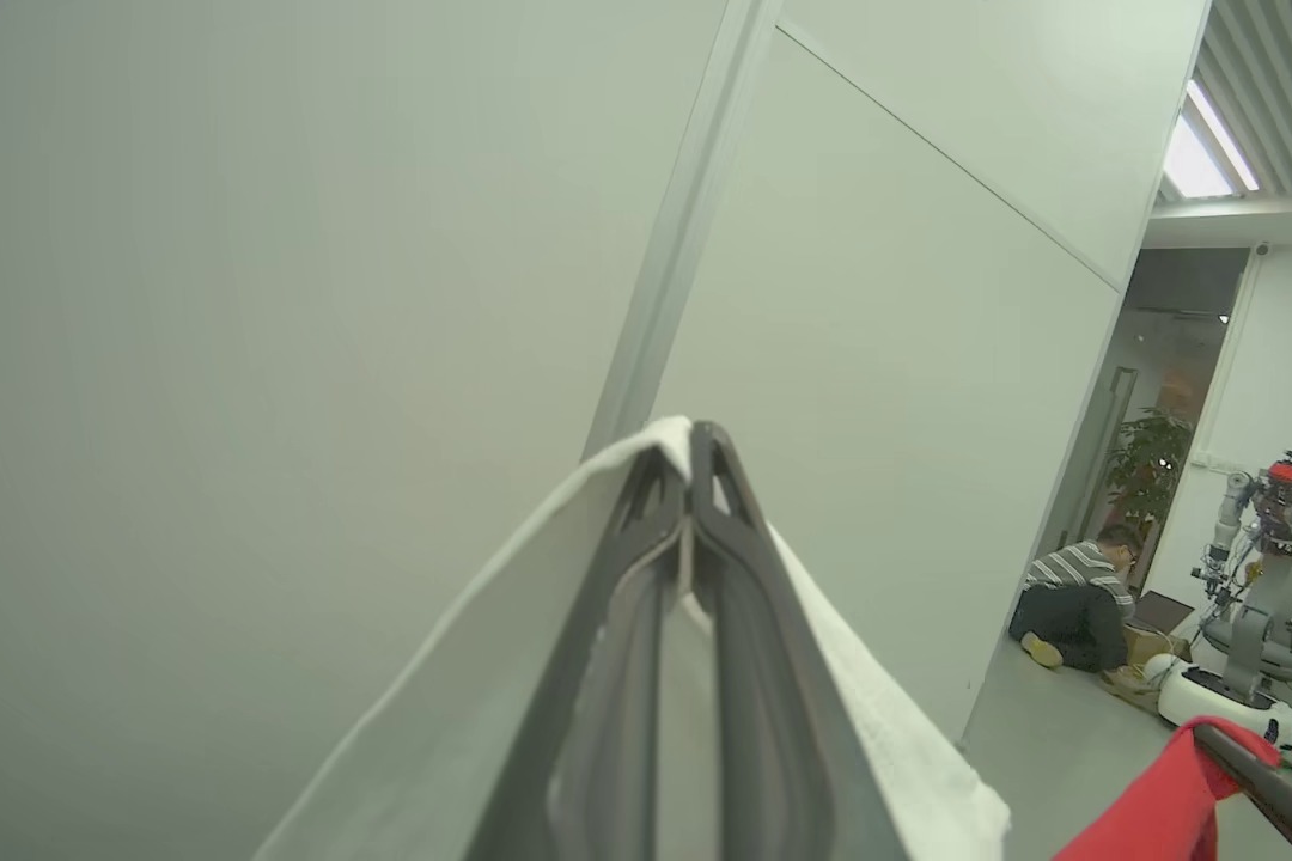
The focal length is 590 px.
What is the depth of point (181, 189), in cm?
38.6
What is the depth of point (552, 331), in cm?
54.5
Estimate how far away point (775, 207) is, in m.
0.632
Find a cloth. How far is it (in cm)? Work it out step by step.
Location: (1065, 614)
Edges: (1064, 586), (1069, 665)
Apparent size = sqrt((1069 - 1064)**2 + (665 - 586)**2) = 79 px
Real size ~ 33.7 cm
Depth = focal length * real size / apparent size = 590 * 33.7 / 79 = 251.7 cm
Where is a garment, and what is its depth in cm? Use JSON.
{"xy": [1076, 566], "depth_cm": 263.0}
